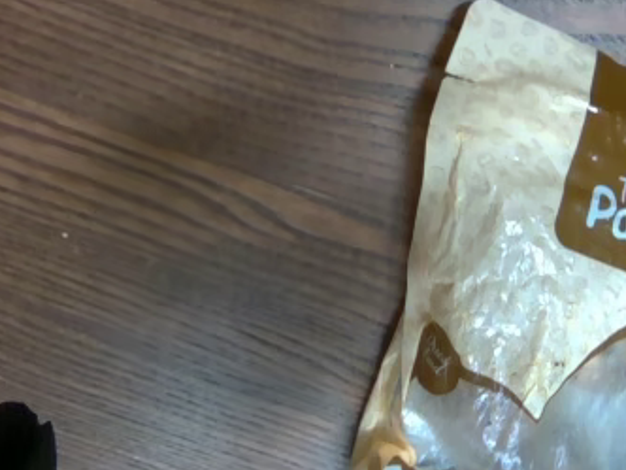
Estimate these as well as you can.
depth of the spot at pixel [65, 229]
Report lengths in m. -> 0.224 m, roughly.
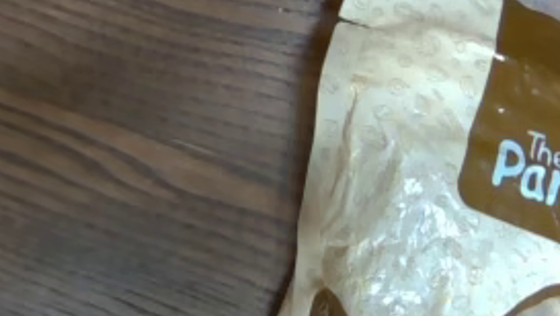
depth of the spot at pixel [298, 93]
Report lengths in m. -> 0.210 m, roughly.
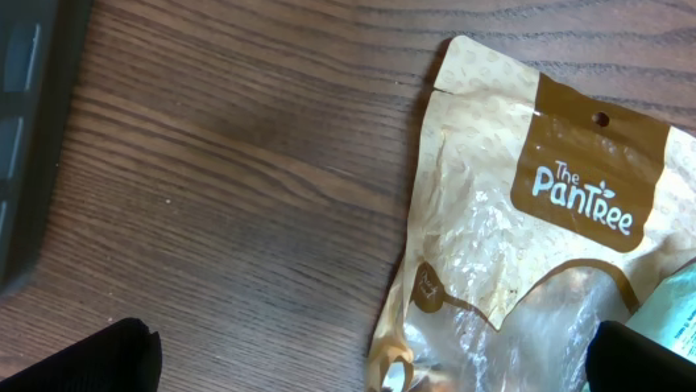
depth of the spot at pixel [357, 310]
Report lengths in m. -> 0.229 m, roughly.
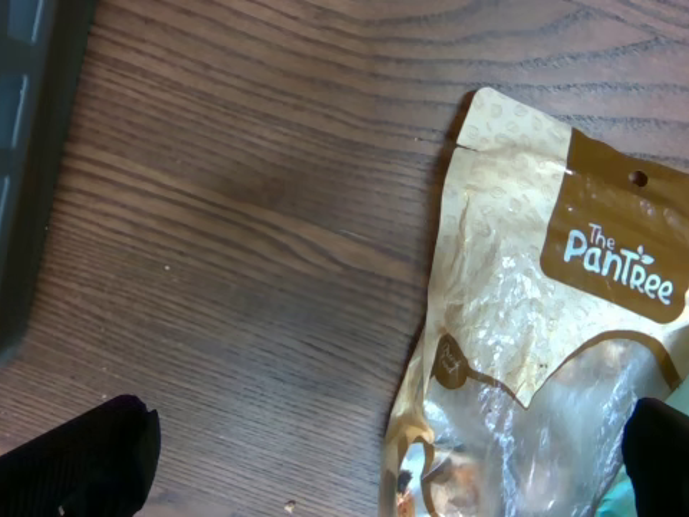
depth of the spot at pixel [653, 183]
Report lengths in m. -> 0.184 m, roughly.
